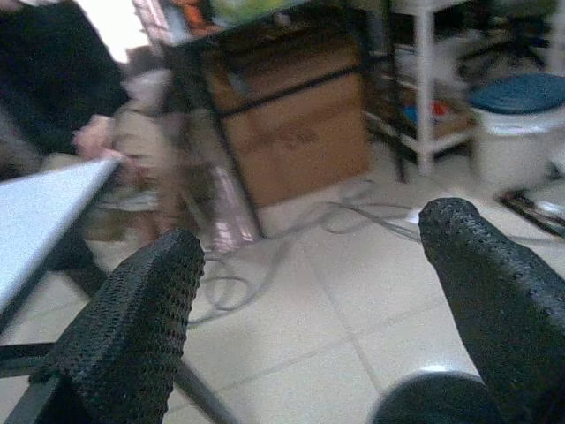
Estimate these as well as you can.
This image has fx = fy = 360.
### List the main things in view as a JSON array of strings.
["dark textured gripper fingers", "white tabletop", "cardboard box", "cables", "tiled floor", "white bin with a blue lid", "white shelf or table frame", "dark metal frame"]

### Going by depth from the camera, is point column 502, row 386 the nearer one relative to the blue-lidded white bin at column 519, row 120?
yep

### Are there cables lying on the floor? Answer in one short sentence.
Yes, there are cables lying on the floor.

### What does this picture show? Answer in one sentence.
A blurry, tilted view of a cluttered indoor workspace with a tiled floor, seen between two dark, textured gripper fingers.

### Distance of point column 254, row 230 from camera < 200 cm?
yep

